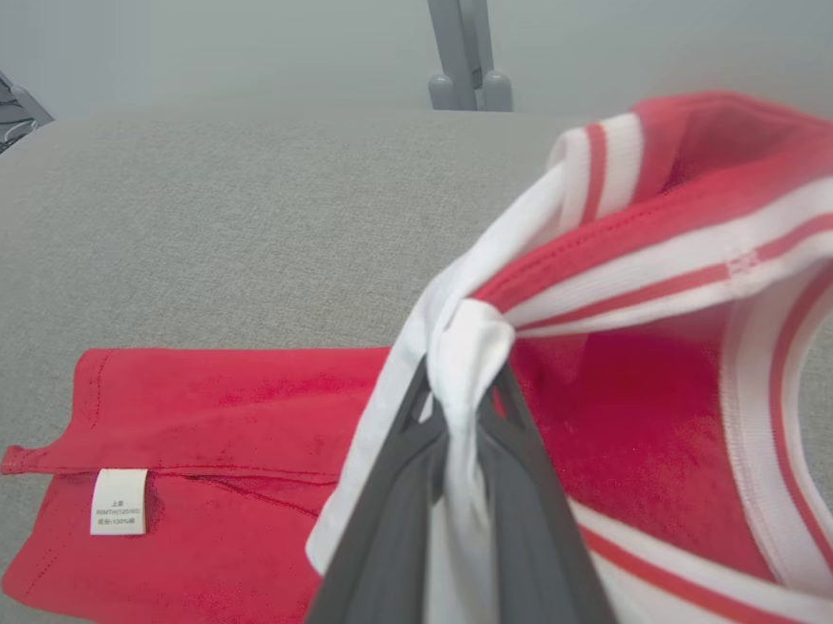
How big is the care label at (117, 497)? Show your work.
Physical size ~ 3.1 cm
Endpoints: (117, 535), (118, 469)
Size in the image = sqrt((118 - 117)**2 + (535 - 469)**2) = 66 px
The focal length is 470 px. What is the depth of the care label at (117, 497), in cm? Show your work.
Distance from the camera = focal length * physical size / size in the image = 470 * 3.1 / 66 = 22.1 cm
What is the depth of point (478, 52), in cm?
65.5
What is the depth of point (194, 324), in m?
0.304
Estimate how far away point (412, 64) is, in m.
0.682
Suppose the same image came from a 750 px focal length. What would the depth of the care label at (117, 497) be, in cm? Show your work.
Distance from the camera = focal length * physical size / size in the image = 750 * 3.1 / 66 = 35.2 cm
